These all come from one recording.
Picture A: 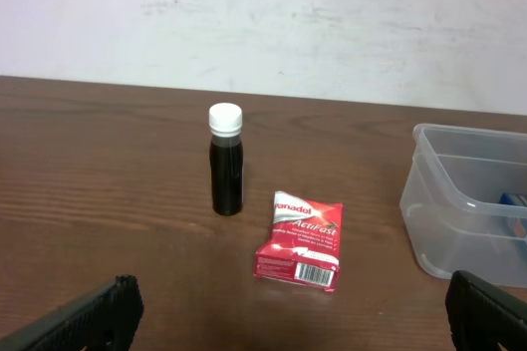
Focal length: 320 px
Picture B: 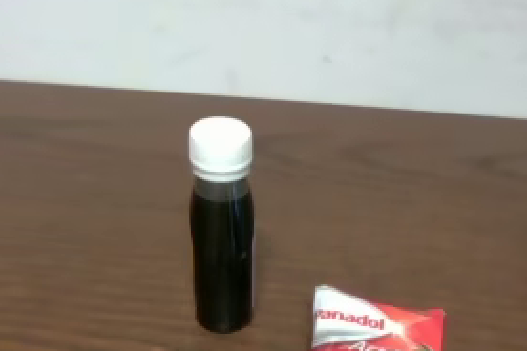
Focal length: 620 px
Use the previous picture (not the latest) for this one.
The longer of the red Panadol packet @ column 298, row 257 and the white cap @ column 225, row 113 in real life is the red Panadol packet.
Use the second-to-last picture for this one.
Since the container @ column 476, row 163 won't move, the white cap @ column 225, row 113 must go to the right in the image to meet it.
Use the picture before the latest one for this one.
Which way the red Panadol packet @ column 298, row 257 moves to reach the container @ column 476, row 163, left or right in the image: right.
